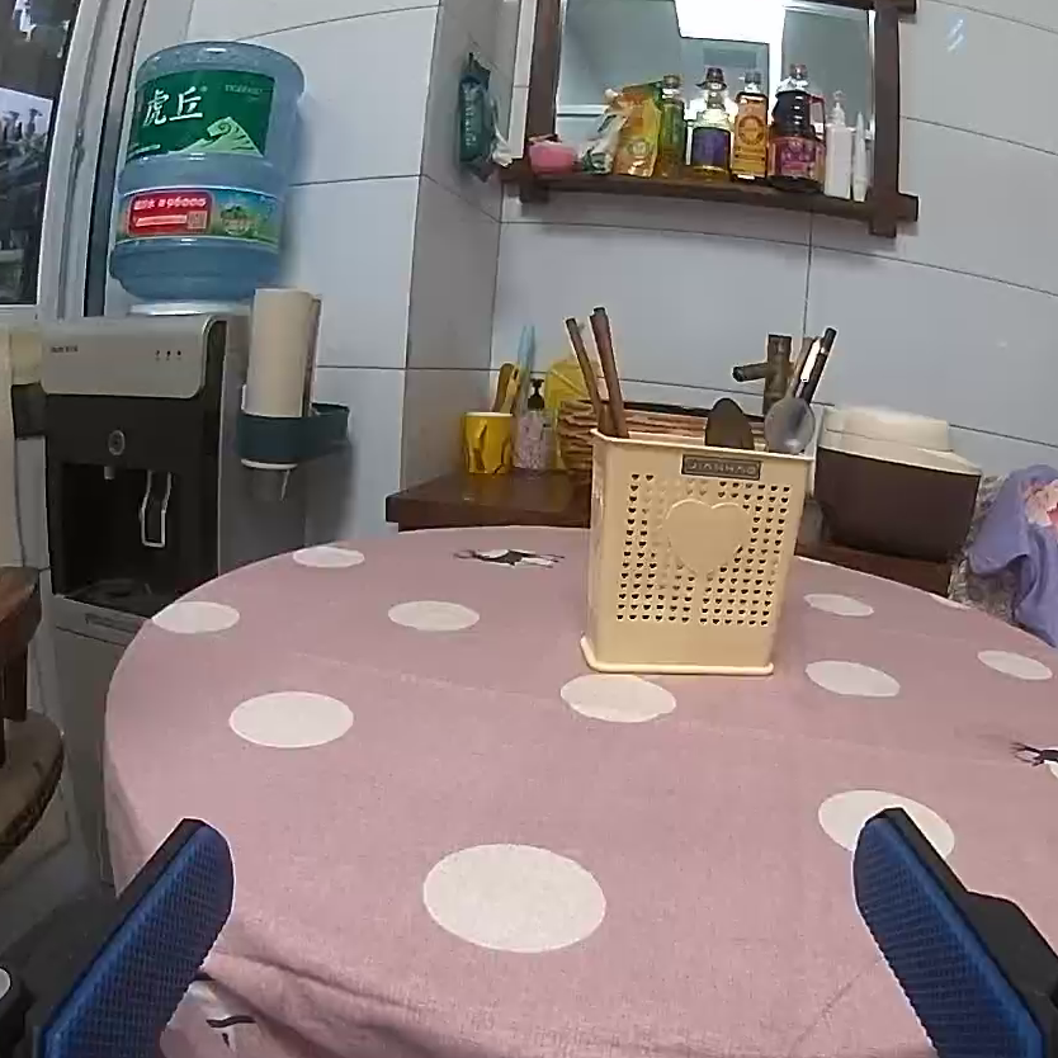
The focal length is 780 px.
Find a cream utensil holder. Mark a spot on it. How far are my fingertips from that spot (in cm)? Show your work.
Where the fingertips would meet: pixel (540, 800), depth ≈ 13.1 cm
Cream utensil holder: pixel (692, 529), depth ≈ 48.8 cm
Forward = object depth - fingertip depth = 48.8 - 13.1 = 35.7 cm
Right of the fingertips ≈ 9.6 cm
Down from the fingertips ≈ -7.8 cm
Distance = √(forward² + right² + down²) = √(35.7² + 9.6² + (-7.8)²) = 37.8 cm
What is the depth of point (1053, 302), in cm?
117.3
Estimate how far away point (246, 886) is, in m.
0.272
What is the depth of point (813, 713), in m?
0.469
